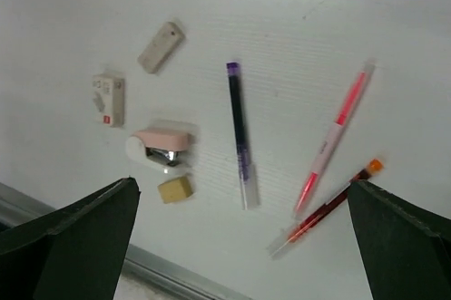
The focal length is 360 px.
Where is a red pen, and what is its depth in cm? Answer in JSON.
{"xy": [351, 100], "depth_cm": 28.8}
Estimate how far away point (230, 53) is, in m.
0.327
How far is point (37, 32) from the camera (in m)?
0.427
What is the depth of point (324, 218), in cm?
32.3
